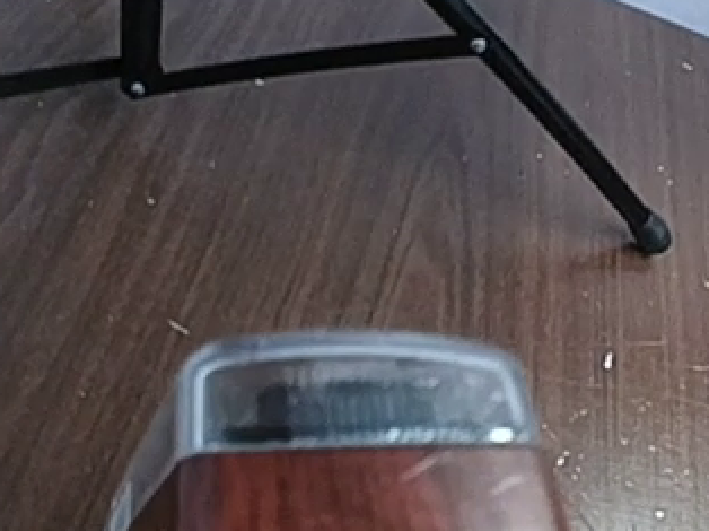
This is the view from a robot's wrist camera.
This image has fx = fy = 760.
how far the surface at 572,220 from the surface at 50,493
approx. 0.285 m
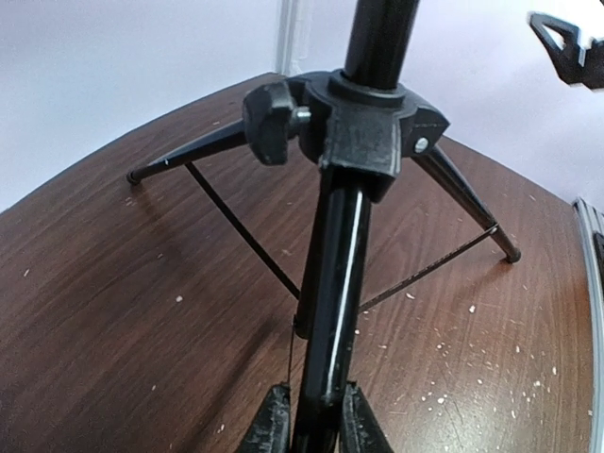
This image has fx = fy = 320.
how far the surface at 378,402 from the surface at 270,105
approx. 0.213 m
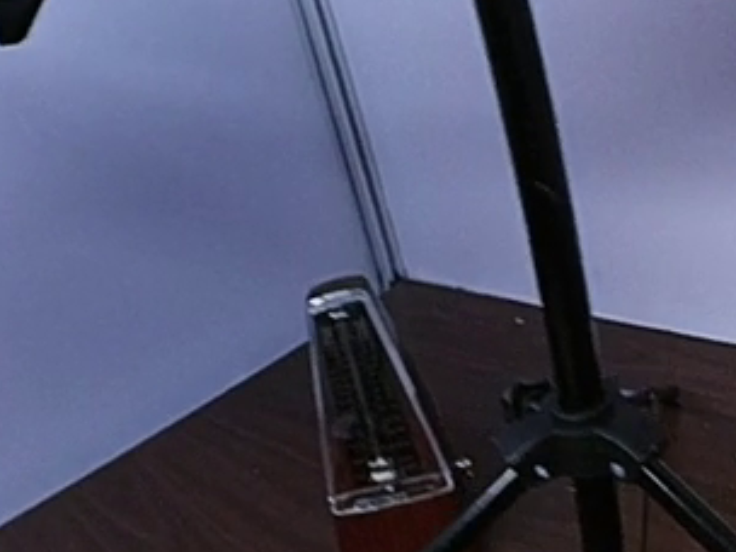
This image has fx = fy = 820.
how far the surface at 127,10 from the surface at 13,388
approx. 0.398 m
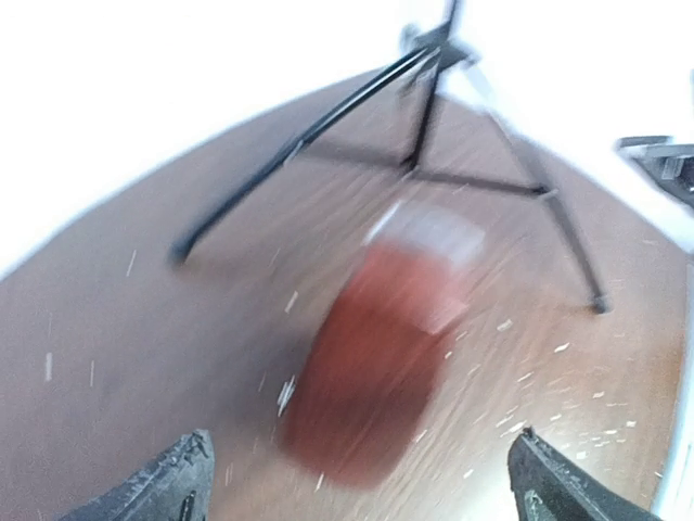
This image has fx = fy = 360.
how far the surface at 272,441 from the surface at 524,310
approx. 0.272 m
